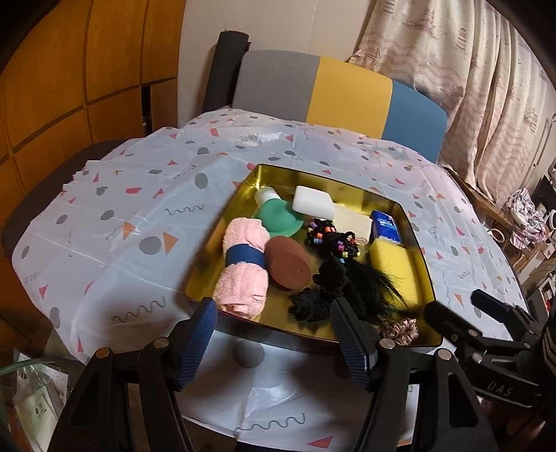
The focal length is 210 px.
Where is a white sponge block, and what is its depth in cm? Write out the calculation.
Position in the image: (313, 203)
Edge pixels: (293, 197), (334, 208)
Apparent span = √((334 - 293)² + (208 - 197)²) = 42 px
Real span ≈ 5.7 cm
Distance from the camera = focal length · real span / apparent span = 210 · 5.7 / 42 = 28.5 cm
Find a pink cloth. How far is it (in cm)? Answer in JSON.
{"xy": [242, 286], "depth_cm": 19.6}
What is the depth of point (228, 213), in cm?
26.8
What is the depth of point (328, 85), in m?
0.781
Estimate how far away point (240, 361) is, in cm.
18.4
